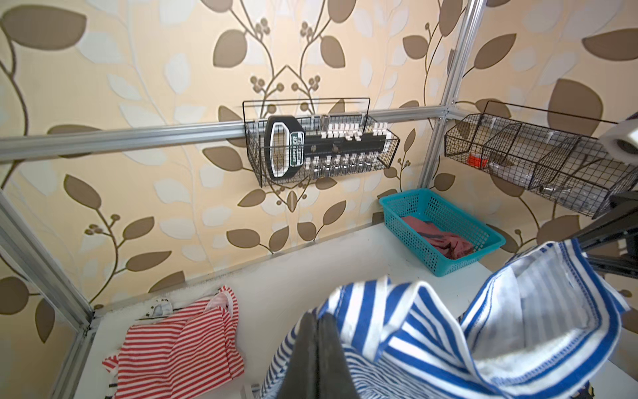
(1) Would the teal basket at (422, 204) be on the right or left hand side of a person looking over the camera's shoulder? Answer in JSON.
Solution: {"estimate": "right"}
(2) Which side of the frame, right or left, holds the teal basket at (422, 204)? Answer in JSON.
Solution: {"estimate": "right"}
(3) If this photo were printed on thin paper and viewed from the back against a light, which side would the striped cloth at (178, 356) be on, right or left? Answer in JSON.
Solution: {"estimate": "right"}
